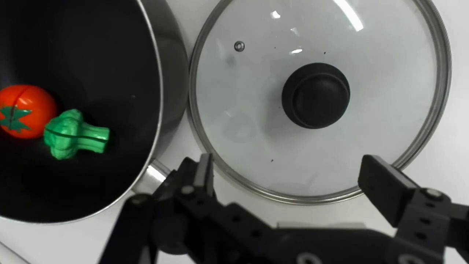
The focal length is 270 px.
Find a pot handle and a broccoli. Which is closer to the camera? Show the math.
Pot handle: pixel (152, 179), depth ≈ 21.3 cm
Broccoli: pixel (70, 135), depth ≈ 26.7 cm
Comparison: 21.3 < 26.7
Closer: pot handle
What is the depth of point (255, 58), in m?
0.271
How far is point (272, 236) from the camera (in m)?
0.084
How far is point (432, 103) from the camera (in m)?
0.263
